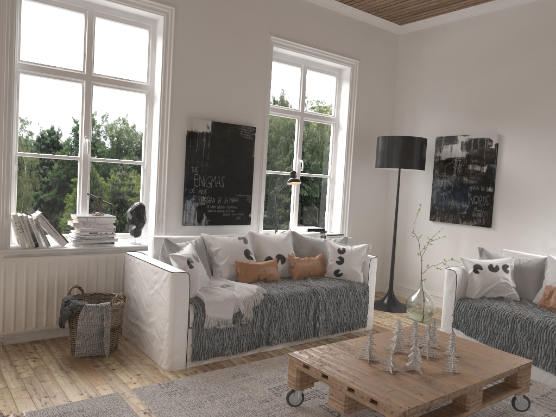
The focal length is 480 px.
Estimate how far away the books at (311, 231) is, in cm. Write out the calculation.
Edges: (297, 231), (326, 231)
Physical size ≈ 30.6 cm
Size in the image = 326 - 297 = 29 px
Depth = focal length · physical size / size in the image = 480 · 30.6 / 29 = 506.5 cm
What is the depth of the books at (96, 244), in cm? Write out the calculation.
Edges: (74, 245), (114, 244)
Physical size ≈ 31.1 cm
Size in the image = √((114 - 74)² + (245 - 244)²) = 40 px
Depth = focal length · physical size / size in the image = 480 · 31.1 / 40 = 373.2 cm
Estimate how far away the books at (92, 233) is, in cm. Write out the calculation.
Edges: (70, 233), (114, 231)
Physical size ≈ 34.3 cm
Size in the image = √((114 - 70)² + (233 - 231)²) = 44 px
Depth = focal length · physical size / size in the image = 480 · 34.3 / 44 = 374.2 cm
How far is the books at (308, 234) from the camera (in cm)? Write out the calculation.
Edges: (298, 233), (325, 234)
Physical size ≈ 28.5 cm
Size in the image = √((325 - 298)² + (234 - 233)²) = 27 px
Depth = focal length · physical size / size in the image = 480 · 28.5 / 27 = 506.7 cm
